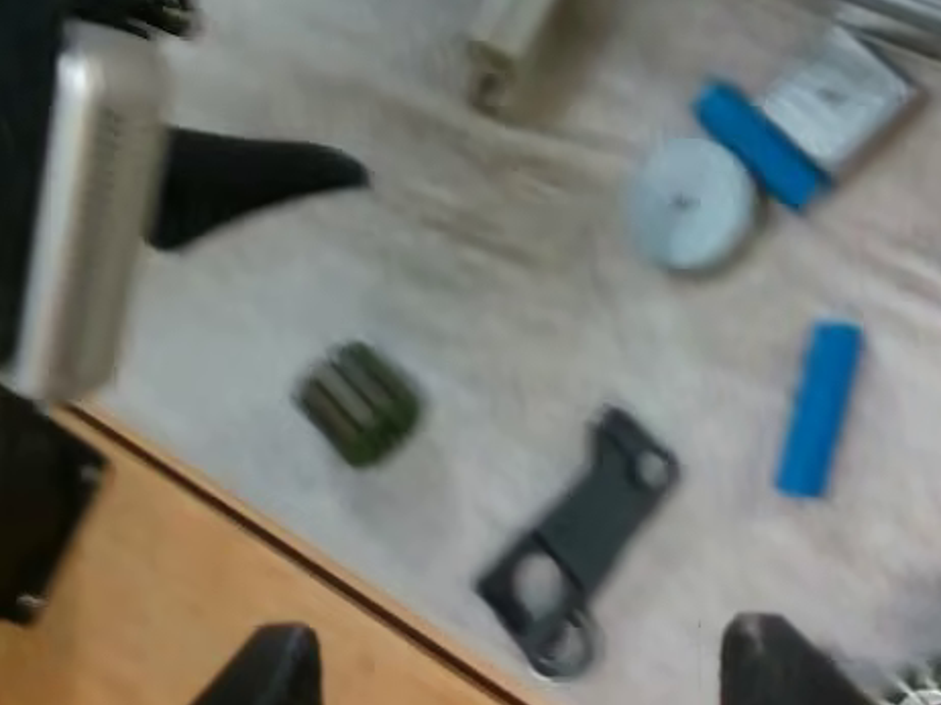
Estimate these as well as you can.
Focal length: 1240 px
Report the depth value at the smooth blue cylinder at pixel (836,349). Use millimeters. About 445 mm
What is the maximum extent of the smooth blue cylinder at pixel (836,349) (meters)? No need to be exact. About 0.06 m
